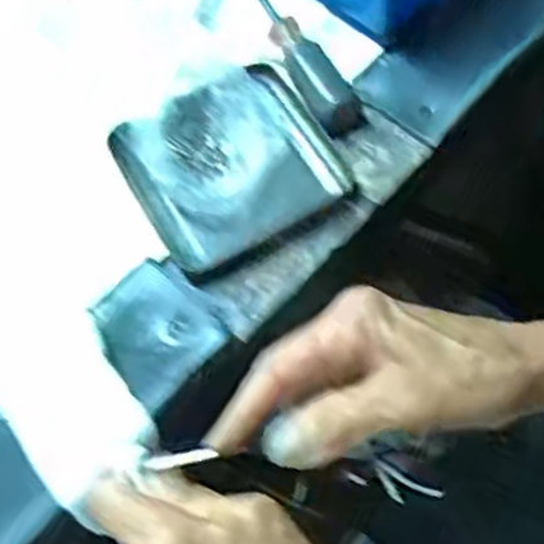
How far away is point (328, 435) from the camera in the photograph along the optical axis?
0.978 ft

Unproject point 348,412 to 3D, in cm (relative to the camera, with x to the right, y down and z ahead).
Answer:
(2.9, 5.2, 29.6)

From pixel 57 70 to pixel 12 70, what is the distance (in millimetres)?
25

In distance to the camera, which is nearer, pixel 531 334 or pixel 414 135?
pixel 531 334

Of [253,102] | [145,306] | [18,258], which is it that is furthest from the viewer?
[18,258]

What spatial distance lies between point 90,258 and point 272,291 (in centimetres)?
12.5

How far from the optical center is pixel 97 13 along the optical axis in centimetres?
44.7

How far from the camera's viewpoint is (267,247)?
37.9cm

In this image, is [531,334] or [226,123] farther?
[226,123]

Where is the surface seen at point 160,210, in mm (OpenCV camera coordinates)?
(-53, -30, 379)

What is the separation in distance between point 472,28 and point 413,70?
0.037 m

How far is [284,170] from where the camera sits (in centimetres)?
38.8

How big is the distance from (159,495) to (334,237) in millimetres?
143

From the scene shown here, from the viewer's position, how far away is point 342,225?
0.383 metres

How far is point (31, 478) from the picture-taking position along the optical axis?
0.314 metres

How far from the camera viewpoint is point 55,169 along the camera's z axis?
0.435 metres

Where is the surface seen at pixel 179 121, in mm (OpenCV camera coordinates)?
(-47, -77, 396)

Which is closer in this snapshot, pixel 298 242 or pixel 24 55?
pixel 298 242

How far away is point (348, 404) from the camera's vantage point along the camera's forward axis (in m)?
0.296

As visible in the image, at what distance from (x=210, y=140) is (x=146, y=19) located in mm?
97

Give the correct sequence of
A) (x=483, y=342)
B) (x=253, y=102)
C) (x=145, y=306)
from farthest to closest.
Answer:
(x=253, y=102), (x=145, y=306), (x=483, y=342)

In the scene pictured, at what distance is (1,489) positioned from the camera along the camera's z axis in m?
0.310

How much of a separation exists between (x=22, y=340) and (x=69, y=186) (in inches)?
3.41
